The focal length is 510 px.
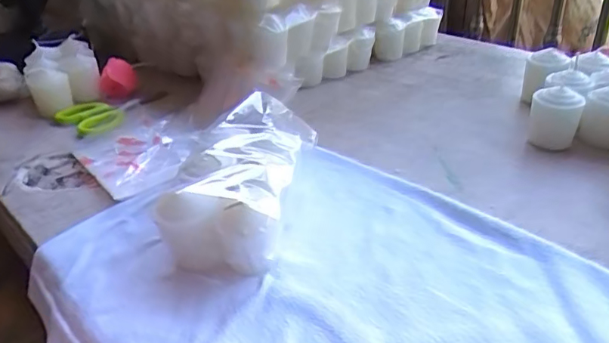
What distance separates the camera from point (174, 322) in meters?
0.279

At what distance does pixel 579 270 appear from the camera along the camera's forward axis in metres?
0.283

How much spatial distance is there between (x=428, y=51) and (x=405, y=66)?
0.048m

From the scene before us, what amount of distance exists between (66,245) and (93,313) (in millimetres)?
77

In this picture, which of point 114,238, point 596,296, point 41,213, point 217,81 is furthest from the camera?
point 217,81

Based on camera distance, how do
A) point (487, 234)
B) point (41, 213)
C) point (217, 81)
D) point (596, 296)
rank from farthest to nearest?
point (217, 81)
point (41, 213)
point (487, 234)
point (596, 296)

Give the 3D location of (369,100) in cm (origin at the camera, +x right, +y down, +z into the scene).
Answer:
(6.7, -7.4, 52.5)

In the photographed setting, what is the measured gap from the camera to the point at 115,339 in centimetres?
27.5

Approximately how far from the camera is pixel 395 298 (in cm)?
28.0

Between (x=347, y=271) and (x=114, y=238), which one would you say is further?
(x=114, y=238)

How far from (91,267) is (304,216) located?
142 millimetres

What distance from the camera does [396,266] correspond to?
0.301 meters

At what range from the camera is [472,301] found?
0.898 ft

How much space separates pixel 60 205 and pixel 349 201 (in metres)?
0.221

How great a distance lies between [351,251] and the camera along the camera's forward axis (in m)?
0.316

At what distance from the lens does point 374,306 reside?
0.276 meters

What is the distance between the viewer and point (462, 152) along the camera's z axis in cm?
41.1

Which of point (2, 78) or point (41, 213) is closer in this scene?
point (41, 213)

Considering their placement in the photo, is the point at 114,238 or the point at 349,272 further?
the point at 114,238

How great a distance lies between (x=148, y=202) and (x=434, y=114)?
0.910ft

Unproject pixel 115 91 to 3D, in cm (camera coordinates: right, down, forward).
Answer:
(-21.9, -9.2, 58.6)

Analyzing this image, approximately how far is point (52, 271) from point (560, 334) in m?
0.304

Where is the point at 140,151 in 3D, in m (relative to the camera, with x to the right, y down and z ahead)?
(-0.142, -0.017, 0.442)
